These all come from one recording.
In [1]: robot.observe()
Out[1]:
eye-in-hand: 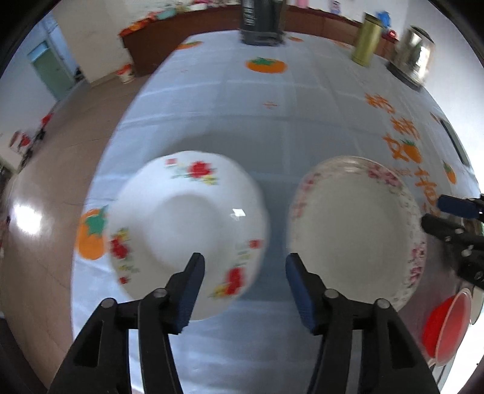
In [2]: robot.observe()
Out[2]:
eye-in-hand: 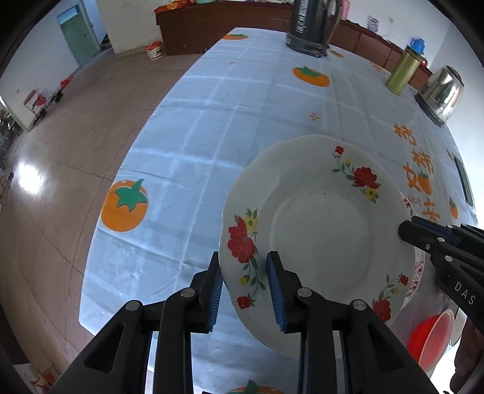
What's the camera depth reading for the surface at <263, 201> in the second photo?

roughly 0.132 meters

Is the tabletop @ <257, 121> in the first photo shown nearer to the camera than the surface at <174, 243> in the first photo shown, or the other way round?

the surface at <174, 243> in the first photo shown

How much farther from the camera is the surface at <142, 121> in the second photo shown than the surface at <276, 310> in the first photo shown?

1.205 meters

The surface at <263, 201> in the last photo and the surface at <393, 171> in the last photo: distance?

roughly 0.287 meters

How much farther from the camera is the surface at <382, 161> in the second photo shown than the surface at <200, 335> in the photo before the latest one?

0.095 meters

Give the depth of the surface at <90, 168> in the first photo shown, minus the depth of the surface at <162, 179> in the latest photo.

1.083 meters

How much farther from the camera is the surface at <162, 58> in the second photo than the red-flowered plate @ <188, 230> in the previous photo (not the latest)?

1.642 meters

